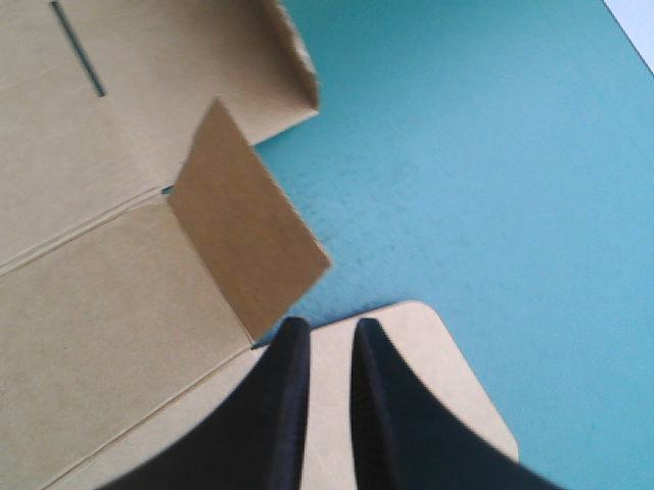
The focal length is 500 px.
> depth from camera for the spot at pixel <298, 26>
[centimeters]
31.1
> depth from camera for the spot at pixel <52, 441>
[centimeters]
24.2
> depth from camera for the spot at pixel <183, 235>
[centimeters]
27.1
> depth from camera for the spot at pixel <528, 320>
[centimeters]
31.7
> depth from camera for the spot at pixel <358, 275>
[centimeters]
29.4
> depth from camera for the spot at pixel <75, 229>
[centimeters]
25.8
